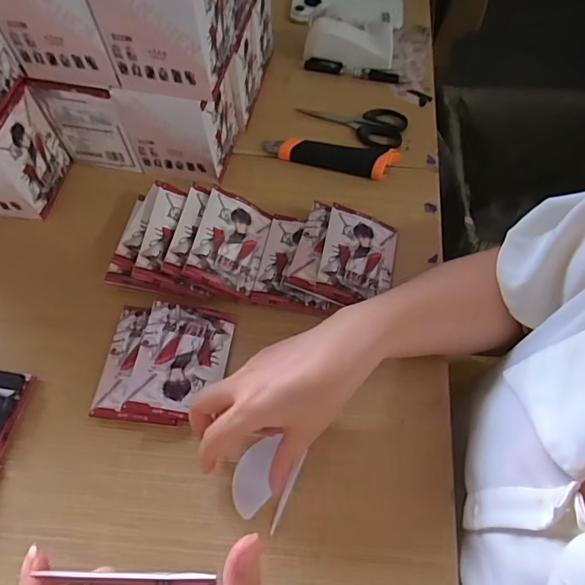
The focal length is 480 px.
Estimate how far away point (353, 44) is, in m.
0.578
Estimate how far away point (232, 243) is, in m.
0.449
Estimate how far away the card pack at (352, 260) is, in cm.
46.0
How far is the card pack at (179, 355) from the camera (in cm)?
40.6
